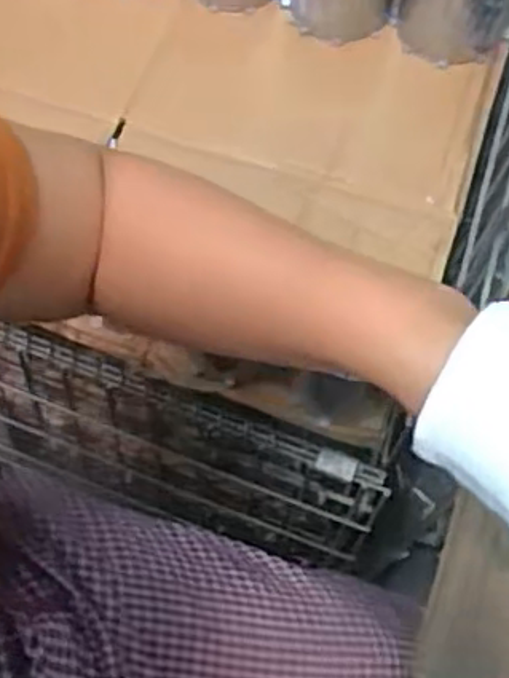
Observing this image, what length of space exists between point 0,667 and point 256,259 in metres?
0.247

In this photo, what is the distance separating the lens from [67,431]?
1026 mm

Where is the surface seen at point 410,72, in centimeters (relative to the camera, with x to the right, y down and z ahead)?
(13.2, -22.8, 76.6)

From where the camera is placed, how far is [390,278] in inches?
13.69

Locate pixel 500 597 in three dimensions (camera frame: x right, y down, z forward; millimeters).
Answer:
(117, 124, 454)

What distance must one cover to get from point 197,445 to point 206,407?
8.3 centimetres

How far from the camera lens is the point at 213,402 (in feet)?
2.638

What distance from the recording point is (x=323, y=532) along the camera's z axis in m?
0.992

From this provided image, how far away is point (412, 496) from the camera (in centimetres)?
126.5

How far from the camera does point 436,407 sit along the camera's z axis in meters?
0.309

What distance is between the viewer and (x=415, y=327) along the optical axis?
12.84 inches

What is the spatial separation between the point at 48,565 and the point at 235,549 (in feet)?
0.516

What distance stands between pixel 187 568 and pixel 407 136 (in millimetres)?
391

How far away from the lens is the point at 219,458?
0.886 m

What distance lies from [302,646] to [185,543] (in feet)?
0.331

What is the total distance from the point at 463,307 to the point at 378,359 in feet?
0.118

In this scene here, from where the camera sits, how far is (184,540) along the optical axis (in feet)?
2.000

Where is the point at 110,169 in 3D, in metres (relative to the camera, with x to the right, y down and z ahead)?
(-0.069, -0.082, 0.419)
